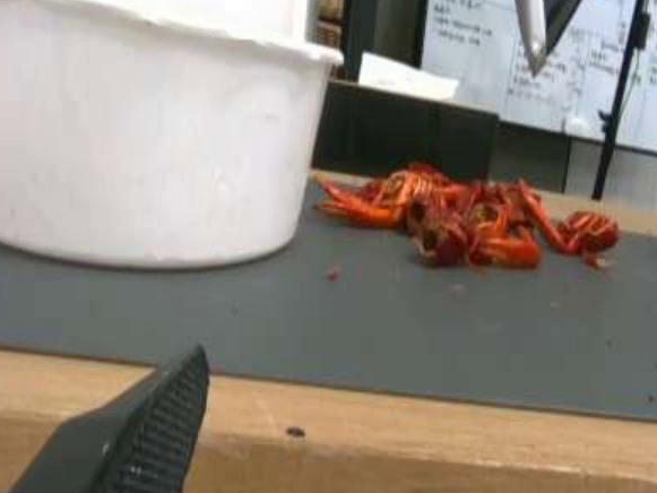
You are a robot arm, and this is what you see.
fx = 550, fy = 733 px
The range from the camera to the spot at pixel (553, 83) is 254.1 cm.
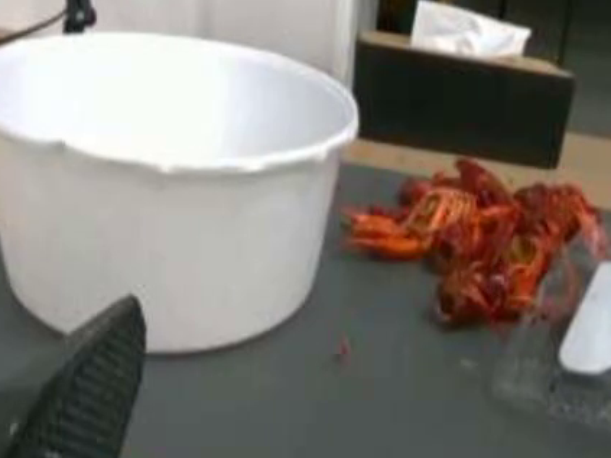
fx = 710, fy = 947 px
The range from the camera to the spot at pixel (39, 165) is 34.5 cm.
